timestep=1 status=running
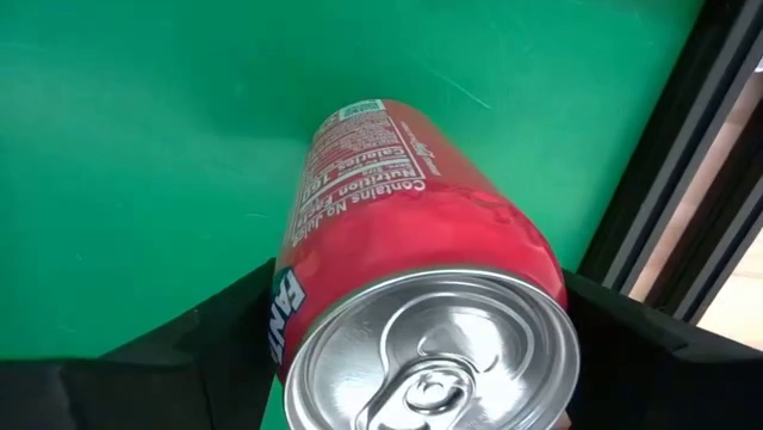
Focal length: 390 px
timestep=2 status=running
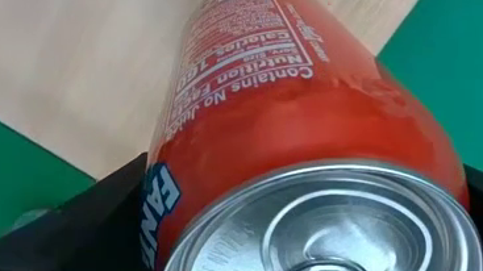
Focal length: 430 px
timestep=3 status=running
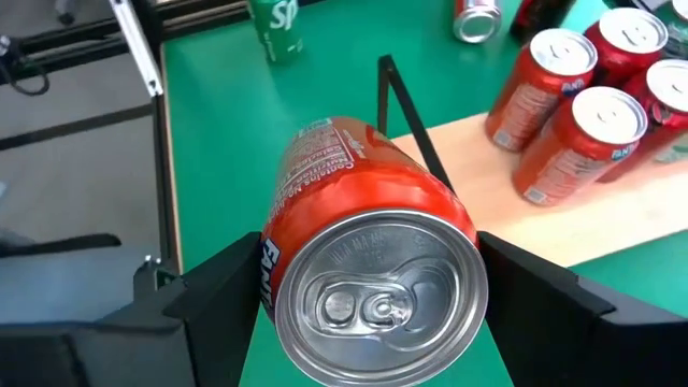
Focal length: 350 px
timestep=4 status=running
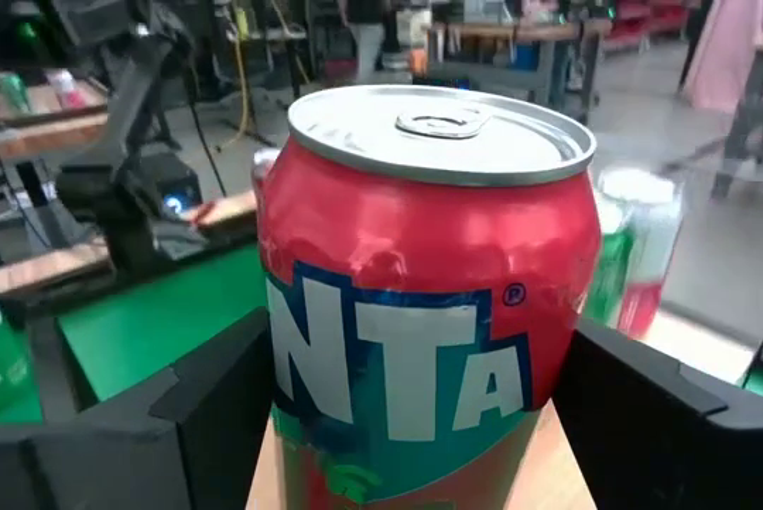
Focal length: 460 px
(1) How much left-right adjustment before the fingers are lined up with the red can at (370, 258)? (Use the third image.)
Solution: Probably 3mm to the left.
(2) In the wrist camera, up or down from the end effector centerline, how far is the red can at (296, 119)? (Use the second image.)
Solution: Approximately 30mm up.
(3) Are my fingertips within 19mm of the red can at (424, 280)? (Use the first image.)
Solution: Nope
